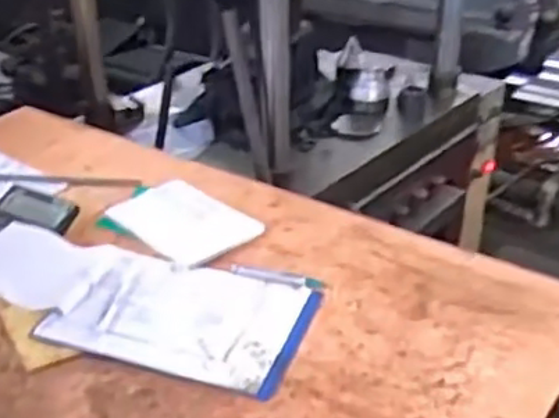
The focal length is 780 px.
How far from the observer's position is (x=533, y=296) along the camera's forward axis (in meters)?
1.084

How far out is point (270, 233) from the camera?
122.4 cm

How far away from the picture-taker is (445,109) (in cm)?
211.3

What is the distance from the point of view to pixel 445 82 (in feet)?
7.013

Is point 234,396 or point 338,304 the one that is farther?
point 338,304

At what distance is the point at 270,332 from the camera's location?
100.4 centimetres

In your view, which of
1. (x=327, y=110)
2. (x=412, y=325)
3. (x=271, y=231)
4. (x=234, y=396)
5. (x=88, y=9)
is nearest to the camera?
(x=234, y=396)

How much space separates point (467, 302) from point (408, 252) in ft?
0.387

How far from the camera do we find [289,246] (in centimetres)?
118.8

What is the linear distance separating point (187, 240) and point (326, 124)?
3.033ft

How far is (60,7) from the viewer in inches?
82.40

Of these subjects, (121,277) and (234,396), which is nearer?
(234,396)

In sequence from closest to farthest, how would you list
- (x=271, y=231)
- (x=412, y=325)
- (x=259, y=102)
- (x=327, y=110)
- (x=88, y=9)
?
(x=412, y=325) → (x=271, y=231) → (x=259, y=102) → (x=88, y=9) → (x=327, y=110)

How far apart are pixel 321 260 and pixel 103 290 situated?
320mm

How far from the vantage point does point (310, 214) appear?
4.216 feet

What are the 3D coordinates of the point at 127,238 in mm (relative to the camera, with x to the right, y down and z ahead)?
(-245, 47, 1239)

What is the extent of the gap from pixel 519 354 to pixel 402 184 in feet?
3.695

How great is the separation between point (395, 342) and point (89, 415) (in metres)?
0.386

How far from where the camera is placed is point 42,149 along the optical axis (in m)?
1.643

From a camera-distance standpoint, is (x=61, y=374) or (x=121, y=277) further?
(x=121, y=277)

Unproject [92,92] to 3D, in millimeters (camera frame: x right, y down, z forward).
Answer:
(-489, -306, 2013)

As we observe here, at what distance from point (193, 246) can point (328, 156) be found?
0.800 m

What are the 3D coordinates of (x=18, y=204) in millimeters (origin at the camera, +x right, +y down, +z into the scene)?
(-433, -7, 1265)
